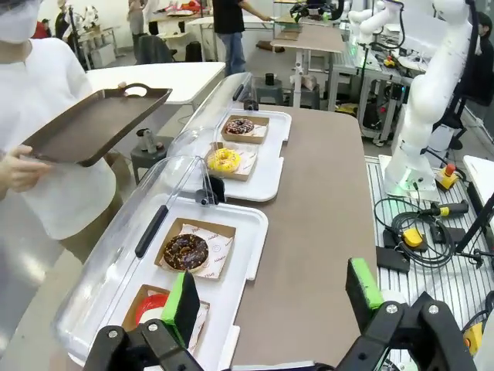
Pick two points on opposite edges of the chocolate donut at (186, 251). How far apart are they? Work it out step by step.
Actual size ≈ 9.1 cm
Edge pixels: (164, 252), (208, 252)
Size in the image = 208 - 164 = 44 px
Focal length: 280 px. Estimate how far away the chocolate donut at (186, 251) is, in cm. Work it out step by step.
Distance = focal length * actual size / size in the image = 280 * 9.1 / 44 = 57.9 cm
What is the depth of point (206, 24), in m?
3.064
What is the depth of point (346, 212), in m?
0.664
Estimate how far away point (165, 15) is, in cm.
343.2
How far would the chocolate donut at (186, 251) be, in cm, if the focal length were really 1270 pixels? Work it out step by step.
Distance = focal length * actual size / size in the image = 1270 * 9.1 / 44 = 262.7 cm
